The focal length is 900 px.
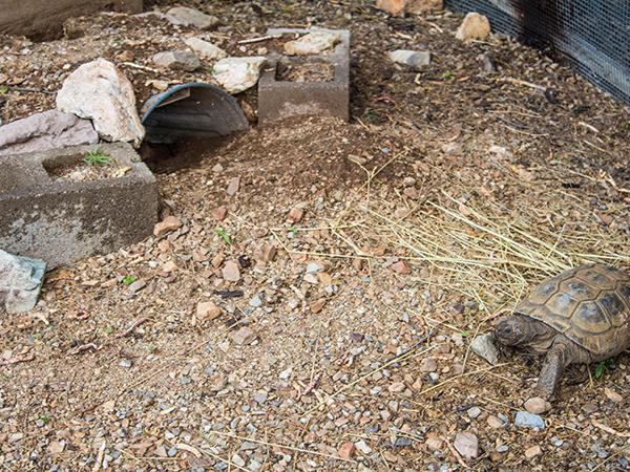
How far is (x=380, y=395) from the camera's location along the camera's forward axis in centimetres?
380

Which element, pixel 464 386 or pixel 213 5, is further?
pixel 213 5

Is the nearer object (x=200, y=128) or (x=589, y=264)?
(x=589, y=264)

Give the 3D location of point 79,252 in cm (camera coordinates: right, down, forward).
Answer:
(-118, 8, 456)

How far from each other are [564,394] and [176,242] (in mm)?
2066

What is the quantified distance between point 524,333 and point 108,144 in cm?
250

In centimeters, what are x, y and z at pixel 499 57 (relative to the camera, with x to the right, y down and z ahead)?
(140, -136, 684)

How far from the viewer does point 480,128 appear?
19.2 feet

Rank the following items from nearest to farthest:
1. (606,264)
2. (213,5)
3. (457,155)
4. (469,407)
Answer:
(469,407), (606,264), (457,155), (213,5)

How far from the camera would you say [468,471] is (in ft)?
11.4

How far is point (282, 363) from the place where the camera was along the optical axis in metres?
3.98

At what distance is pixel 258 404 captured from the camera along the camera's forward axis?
3.78 m

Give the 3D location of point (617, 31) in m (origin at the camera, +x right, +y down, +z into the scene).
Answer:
(2.01, -1.36, 5.97)

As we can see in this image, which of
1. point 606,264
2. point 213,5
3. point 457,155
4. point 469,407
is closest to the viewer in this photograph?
point 469,407

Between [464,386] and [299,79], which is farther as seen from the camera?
[299,79]

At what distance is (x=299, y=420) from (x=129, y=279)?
4.15ft

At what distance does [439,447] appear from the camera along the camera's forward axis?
3.56 m

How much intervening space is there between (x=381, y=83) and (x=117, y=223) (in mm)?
2534

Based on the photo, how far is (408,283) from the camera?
4403mm

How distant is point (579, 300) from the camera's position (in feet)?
12.6

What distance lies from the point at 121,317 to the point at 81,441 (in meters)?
0.78

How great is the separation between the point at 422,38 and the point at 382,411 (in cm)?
417

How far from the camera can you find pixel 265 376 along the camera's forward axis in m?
3.92
